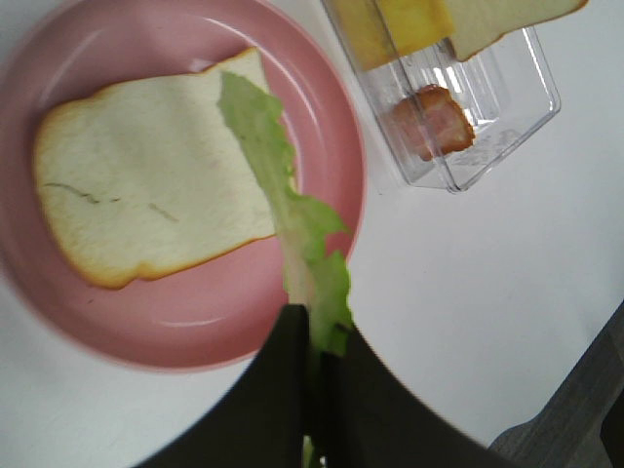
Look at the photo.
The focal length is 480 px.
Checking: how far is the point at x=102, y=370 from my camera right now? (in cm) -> 26.1 centimetres
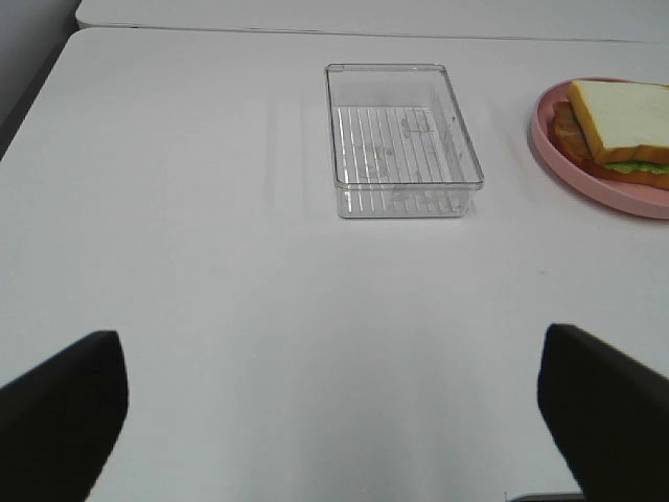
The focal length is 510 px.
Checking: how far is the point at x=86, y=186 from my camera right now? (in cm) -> 49.0 centimetres
